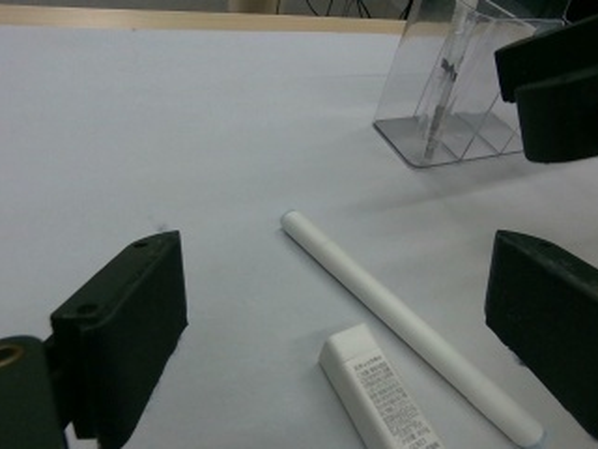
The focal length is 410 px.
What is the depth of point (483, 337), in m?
0.191
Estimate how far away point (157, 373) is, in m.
0.080
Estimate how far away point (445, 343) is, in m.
0.175
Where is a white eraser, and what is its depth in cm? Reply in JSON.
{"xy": [393, 427], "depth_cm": 13.4}
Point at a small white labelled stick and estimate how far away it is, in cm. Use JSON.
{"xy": [518, 425], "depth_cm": 15.8}
